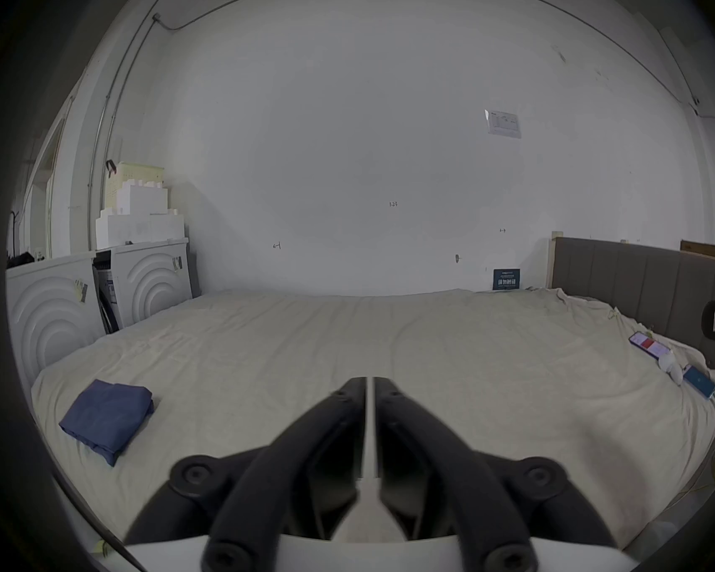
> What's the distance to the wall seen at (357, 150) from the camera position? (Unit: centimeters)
Roughly 111.2 centimeters from the viewpoint.
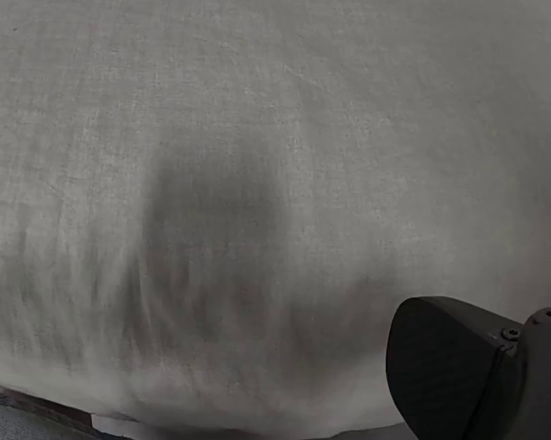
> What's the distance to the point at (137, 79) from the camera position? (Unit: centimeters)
Roughly 14.8 centimeters from the viewpoint.
